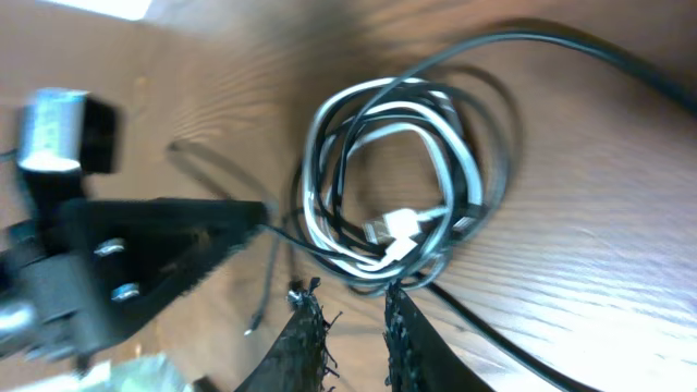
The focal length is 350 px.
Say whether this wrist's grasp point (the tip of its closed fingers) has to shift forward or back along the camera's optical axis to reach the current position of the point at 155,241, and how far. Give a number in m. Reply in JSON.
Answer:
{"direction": "forward", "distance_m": 0.073}

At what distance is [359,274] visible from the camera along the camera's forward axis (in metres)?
0.247

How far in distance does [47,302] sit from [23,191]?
2.34 inches

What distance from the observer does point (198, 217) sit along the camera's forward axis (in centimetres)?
17.1

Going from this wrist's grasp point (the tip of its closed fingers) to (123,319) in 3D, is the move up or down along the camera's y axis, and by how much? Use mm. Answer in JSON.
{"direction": "down", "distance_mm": 20}

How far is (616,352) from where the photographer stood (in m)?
0.148

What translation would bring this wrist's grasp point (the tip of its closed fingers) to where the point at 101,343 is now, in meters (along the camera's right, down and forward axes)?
(-0.103, 0.028, 0.053)

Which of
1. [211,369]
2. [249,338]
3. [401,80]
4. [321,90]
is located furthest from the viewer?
[211,369]

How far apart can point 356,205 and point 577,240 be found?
14.9 centimetres

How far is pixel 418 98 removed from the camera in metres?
0.209

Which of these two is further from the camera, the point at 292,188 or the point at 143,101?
the point at 143,101

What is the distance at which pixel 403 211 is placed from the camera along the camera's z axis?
217 millimetres

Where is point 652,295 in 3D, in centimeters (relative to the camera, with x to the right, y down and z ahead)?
(12.2, 4.0, 13.8)

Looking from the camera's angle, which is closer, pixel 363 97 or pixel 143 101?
pixel 363 97

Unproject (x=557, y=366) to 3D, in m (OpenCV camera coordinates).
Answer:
(0.101, 0.082, 0.166)

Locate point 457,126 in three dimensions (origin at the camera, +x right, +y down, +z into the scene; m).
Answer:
(0.064, -0.038, 0.199)

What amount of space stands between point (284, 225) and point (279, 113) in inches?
4.43

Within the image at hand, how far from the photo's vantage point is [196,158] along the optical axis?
55.5 centimetres

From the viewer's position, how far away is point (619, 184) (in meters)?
0.145

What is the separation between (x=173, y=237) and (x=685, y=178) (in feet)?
0.706

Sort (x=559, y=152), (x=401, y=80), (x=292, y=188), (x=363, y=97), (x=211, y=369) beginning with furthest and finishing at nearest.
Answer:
(x=211, y=369) → (x=292, y=188) → (x=363, y=97) → (x=401, y=80) → (x=559, y=152)

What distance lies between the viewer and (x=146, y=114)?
818 mm

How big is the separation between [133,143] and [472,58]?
0.874 meters

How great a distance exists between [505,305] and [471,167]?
0.075 metres

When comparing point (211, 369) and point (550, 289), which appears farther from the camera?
point (211, 369)

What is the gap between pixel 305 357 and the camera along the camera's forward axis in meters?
0.075

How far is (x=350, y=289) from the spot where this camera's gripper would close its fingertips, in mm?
193
